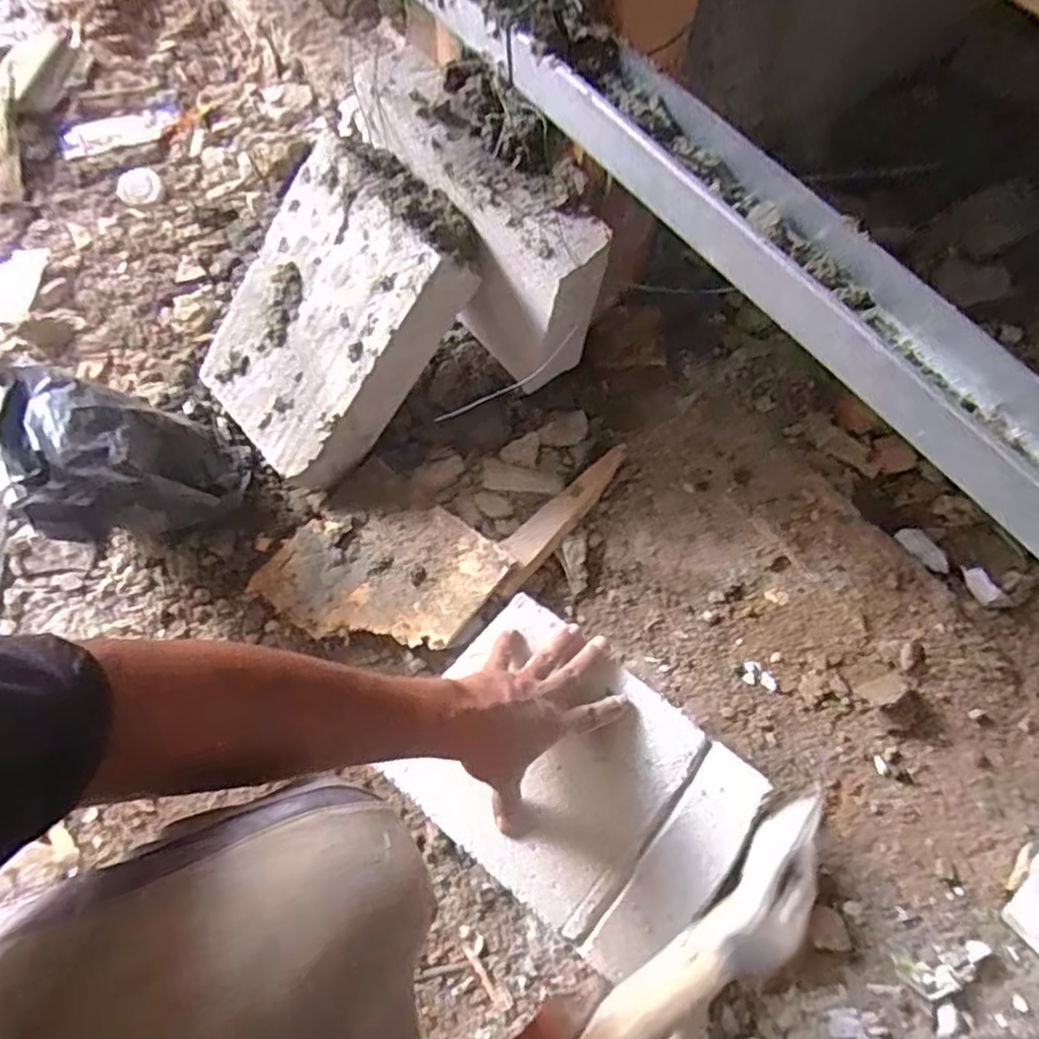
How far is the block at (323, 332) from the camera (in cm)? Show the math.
Opposite edges: (418, 179), (246, 438)
True size ≈ 32.3 cm
Size in the image = √((418 - 246)² + (438 - 179)²) = 311 px
Focal length ≈ 700 px
Depth = focal length · true size / size in the image = 700 · 32.3 / 311 = 72.7 cm
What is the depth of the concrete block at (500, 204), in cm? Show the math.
Opposite edges: (355, 71), (588, 330)
True size ≈ 36.3 cm
Size in the image = √((588 - 355)² + (330 - 71)²) = 348 px
Depth = focal length · true size / size in the image = 700 · 36.3 / 348 = 73.0 cm
